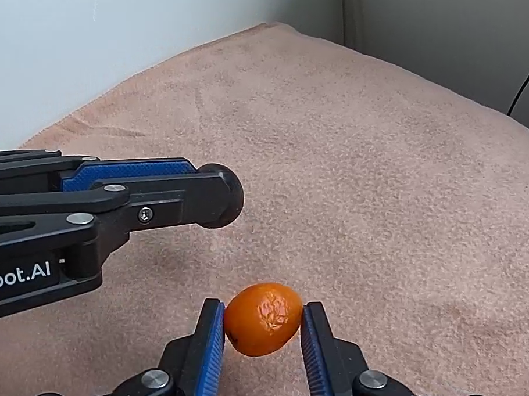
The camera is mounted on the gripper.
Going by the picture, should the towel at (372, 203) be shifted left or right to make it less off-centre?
Left

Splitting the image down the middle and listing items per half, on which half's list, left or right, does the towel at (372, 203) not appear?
Left

